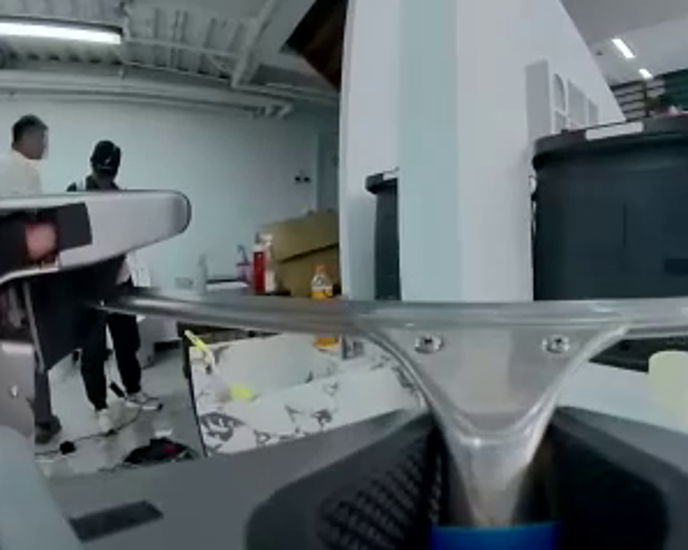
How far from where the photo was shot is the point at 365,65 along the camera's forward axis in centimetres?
151.2

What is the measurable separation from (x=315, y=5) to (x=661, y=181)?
8.370 ft

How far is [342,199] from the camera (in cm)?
159.1

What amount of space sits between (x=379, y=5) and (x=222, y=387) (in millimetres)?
1716

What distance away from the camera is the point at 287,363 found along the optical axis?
1.087m

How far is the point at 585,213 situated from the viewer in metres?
0.642

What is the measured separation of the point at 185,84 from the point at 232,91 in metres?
0.473

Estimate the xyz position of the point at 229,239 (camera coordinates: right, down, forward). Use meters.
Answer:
(-1.208, -0.356, 3.897)

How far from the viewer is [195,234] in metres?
3.754

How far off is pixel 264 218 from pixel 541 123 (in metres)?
3.092

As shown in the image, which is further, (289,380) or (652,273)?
(289,380)

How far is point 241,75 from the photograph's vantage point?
3130 millimetres

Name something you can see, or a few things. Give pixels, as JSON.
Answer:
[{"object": "blade", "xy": [474, 324]}]

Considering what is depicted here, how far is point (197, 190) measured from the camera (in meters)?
3.736

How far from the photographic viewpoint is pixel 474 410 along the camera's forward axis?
0.092 metres

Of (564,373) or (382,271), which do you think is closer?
(564,373)

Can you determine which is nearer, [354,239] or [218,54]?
[354,239]

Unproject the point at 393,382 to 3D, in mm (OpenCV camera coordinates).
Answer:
(100, 238, 775)
